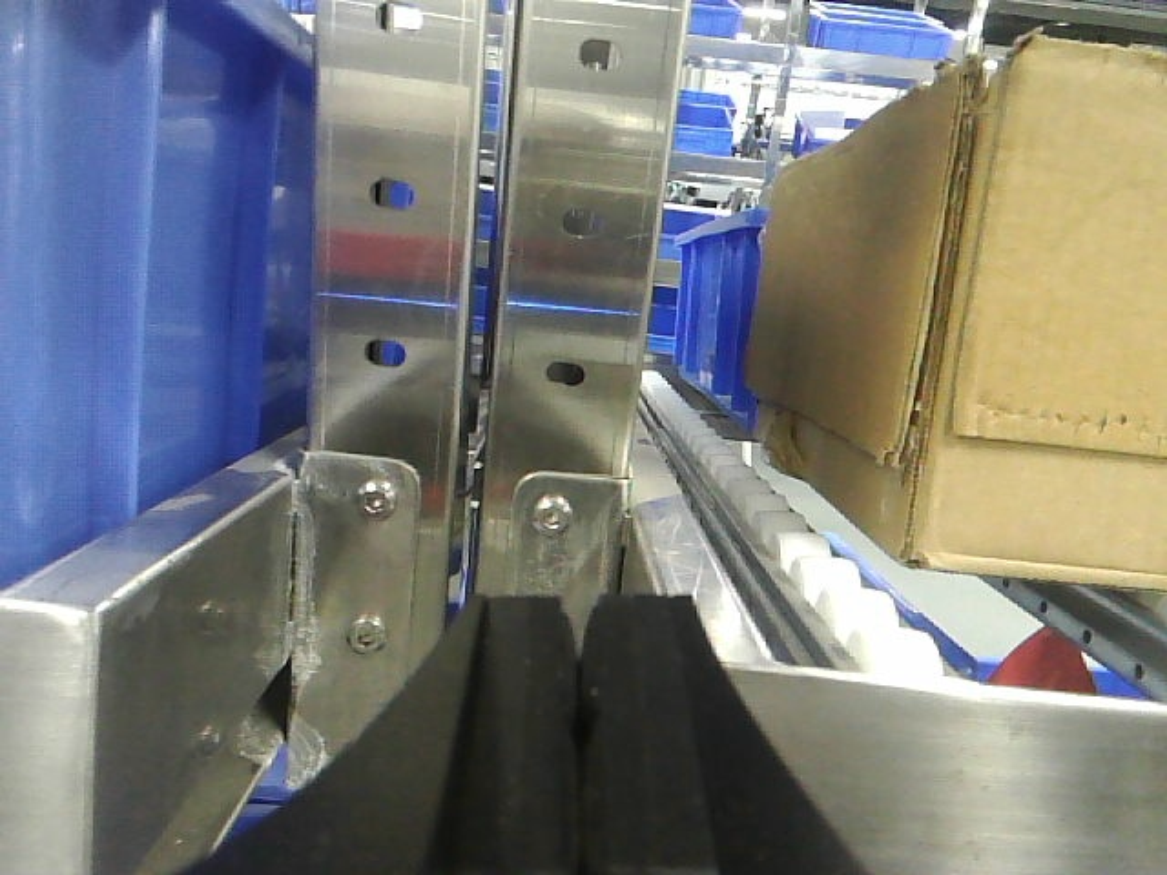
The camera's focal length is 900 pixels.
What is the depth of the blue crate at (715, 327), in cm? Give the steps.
Actual span ≈ 15.0 cm
Opposite edges: (712, 394), (722, 219)
Span in the image = √((722 − 712)² + (394 − 219)²) = 175 px
Distance from the camera = focal length × actual span ÷ span in the image = 900 × 15.0 ÷ 175 = 77.1 cm
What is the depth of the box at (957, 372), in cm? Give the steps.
Actual span ≈ 18.7 cm
Opposite edges: (957, 68), (957, 569)
Span in the image = 569 − 68 = 501 px
Distance from the camera = focal length × actual span ÷ span in the image = 900 × 18.7 ÷ 501 = 33.6 cm
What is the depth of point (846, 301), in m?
0.44
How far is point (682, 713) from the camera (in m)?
0.08
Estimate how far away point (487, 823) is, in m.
0.07
